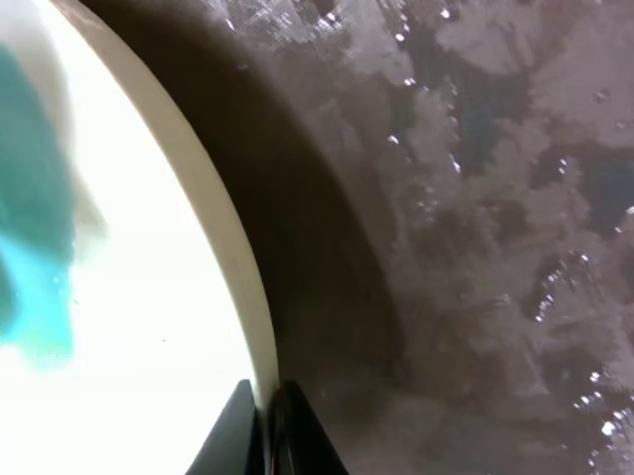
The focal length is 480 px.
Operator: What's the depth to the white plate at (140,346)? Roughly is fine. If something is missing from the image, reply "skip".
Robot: Around 12 cm.
